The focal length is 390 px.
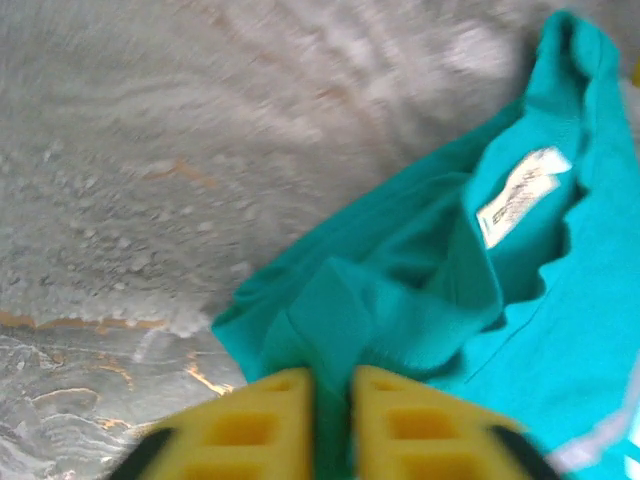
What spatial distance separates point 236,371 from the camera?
137 millimetres

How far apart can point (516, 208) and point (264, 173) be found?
9.7 cm

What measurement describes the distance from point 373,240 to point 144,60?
3.69 inches

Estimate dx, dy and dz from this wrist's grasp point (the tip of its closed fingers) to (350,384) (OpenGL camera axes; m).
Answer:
(0.004, 0.004, 0.008)

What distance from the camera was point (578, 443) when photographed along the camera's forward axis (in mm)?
183

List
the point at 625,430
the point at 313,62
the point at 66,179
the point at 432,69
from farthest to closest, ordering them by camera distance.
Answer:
the point at 625,430 > the point at 432,69 > the point at 313,62 > the point at 66,179

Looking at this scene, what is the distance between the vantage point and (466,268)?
134 mm

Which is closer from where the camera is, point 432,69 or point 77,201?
point 77,201

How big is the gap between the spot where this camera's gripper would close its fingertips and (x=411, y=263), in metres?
0.06

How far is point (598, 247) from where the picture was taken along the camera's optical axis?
17.5 centimetres

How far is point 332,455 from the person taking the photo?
80mm

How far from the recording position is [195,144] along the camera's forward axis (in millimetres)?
125

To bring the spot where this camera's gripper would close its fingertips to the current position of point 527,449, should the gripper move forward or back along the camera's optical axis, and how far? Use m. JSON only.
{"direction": "back", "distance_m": 0.036}

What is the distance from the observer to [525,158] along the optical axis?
0.15 meters

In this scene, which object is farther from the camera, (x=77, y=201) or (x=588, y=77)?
(x=588, y=77)

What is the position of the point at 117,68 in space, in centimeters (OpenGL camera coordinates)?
(-6.1, 5.1, -11.4)

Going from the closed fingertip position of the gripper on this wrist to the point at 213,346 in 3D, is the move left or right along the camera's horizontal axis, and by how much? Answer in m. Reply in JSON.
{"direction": "left", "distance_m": 0.039}

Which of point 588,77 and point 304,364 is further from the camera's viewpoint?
point 588,77

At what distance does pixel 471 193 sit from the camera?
14.3 centimetres

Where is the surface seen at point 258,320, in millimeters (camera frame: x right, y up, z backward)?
(-22, -26, -127)

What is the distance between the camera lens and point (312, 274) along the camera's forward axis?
0.14m

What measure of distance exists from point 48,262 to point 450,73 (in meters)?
0.16

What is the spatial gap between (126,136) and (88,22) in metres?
0.03

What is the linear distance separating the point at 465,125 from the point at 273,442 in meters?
0.15

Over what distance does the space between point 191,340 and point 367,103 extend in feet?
0.35

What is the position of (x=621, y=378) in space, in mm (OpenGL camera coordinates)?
(145, -67, -189)

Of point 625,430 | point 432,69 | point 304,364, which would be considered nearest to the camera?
point 304,364
